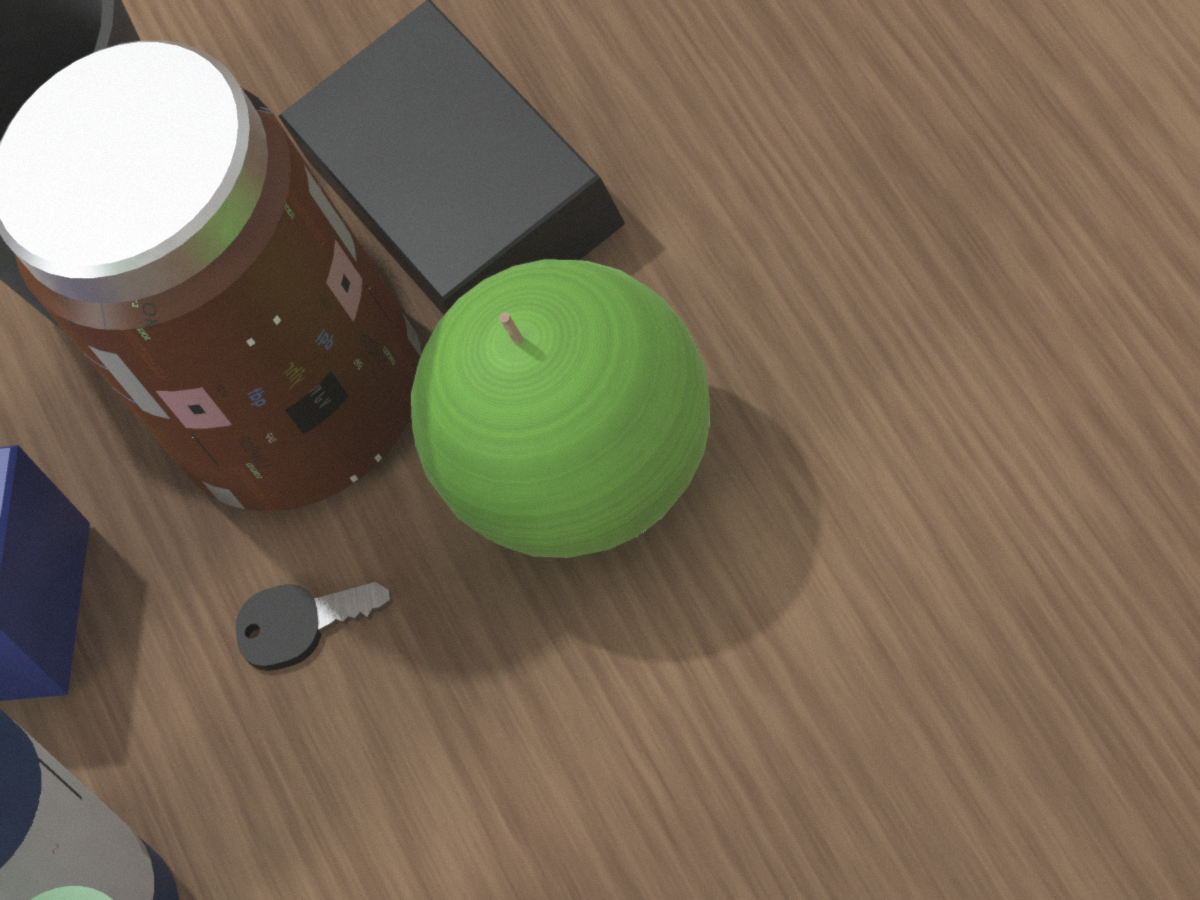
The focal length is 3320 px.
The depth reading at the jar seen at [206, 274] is 73.6 centimetres.
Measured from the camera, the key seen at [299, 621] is 80.1 centimetres away.
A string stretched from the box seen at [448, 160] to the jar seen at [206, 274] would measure 11.0 centimetres.
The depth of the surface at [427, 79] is 84.2 centimetres.
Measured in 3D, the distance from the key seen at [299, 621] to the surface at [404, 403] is 5.9 centimetres.
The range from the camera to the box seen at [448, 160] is 82.8 centimetres.
